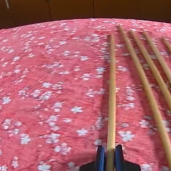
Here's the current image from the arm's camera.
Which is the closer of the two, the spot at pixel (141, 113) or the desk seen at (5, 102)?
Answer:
The spot at pixel (141, 113).
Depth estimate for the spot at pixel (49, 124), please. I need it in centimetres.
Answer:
15.1cm.
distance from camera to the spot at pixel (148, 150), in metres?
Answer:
0.120m.
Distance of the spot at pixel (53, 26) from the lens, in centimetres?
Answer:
32.5cm.
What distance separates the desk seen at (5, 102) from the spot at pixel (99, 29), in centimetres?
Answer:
20.4cm.
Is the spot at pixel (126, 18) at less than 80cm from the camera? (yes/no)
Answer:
No.
